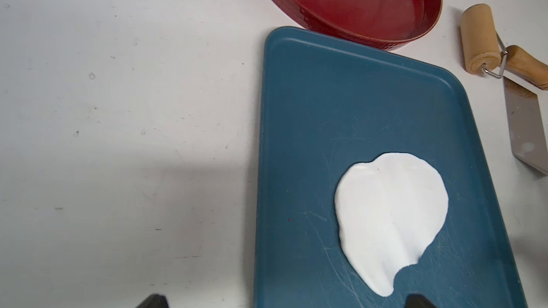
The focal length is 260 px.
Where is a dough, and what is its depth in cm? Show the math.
Location: (390, 213)
Opposite edges: (341, 177), (426, 248)
Apparent span = sqrt((426 - 341)^2 + (248 - 177)^2) = 111 px
Real span ≈ 10.1 cm
Depth = focal length * real span / apparent span = 260 * 10.1 / 111 = 23.7 cm
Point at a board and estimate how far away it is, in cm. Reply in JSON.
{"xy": [304, 114], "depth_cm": 25.0}
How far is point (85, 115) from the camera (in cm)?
19.3
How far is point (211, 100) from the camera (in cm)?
22.9
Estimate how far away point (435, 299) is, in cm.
22.5
